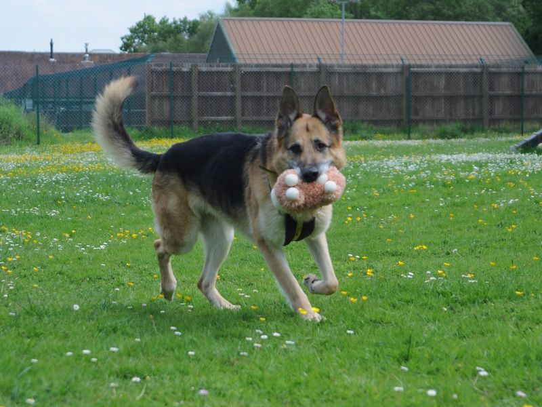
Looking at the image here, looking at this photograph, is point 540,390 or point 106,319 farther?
point 106,319

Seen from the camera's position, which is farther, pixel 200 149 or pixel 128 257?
pixel 128 257

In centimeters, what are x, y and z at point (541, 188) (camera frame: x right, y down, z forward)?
(440, -24, 1116)

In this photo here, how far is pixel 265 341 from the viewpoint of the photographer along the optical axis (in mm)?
4809

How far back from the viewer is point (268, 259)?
18.5 ft

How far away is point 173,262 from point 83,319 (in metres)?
2.88

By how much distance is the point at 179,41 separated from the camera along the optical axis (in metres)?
77.3

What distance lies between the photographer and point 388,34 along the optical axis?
39.3 m

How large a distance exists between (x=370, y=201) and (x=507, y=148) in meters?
9.84

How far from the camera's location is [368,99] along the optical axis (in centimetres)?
2758

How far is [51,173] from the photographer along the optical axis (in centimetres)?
1495

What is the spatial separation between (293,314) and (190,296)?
1.40m

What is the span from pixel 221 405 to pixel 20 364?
1.29 metres

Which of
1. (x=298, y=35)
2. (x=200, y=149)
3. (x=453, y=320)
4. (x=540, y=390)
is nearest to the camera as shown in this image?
(x=540, y=390)

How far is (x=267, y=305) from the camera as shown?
5.98 m

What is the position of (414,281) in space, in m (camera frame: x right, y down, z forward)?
(1.33, 0.72, 6.39)

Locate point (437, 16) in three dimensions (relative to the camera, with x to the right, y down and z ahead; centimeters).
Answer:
(1313, -1473, 5422)

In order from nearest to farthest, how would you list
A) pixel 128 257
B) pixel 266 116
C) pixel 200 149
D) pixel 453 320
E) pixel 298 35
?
pixel 453 320, pixel 200 149, pixel 128 257, pixel 266 116, pixel 298 35

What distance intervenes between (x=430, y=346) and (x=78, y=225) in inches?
258

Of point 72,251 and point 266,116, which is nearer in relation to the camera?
point 72,251

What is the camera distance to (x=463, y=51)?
128 ft

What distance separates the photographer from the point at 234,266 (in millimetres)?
7730

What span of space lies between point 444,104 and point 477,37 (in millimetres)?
14005
